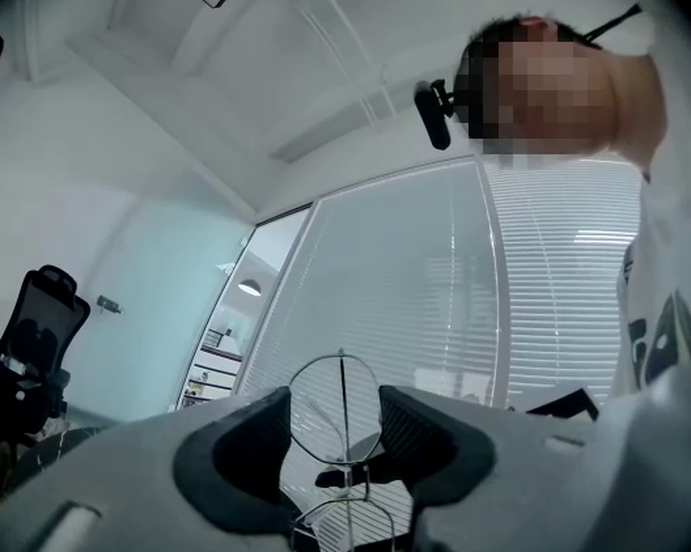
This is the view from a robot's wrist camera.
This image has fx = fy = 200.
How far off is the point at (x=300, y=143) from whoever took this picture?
Approximately 8.2 feet
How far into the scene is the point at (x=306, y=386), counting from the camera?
Approximately 2.4 feet
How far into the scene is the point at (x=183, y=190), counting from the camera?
Approximately 5.0 feet
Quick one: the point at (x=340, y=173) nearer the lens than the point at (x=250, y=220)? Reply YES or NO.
YES
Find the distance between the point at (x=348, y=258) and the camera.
Approximately 3.4 feet
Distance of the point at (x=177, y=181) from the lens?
Approximately 4.8 feet
